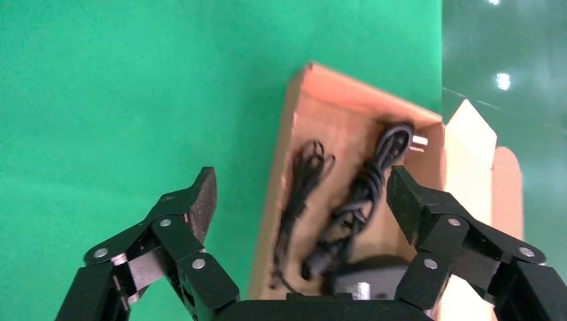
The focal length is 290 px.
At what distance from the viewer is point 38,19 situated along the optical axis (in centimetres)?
24.8

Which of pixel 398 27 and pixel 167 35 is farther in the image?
pixel 398 27

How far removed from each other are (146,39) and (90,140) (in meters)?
0.11

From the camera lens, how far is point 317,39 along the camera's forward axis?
1.178 ft

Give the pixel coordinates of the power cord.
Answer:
(365, 194)

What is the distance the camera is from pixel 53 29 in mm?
250

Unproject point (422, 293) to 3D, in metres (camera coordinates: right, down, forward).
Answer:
(0.035, 0.034, 0.075)

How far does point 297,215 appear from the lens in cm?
29.8

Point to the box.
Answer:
(341, 133)

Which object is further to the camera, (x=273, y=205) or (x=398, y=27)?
(x=398, y=27)

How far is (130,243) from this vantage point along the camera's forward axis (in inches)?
3.72

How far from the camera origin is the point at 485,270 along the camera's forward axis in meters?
0.10

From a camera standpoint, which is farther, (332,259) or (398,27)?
(398,27)

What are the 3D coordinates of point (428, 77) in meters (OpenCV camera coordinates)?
(0.211, -0.126, 0.427)

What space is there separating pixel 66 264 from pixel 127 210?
57 millimetres

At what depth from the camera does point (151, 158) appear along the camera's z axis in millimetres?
262

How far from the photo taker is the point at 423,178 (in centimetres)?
34.7

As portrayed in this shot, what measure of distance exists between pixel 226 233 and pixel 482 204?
360 millimetres

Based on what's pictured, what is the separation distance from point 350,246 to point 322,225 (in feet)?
0.12
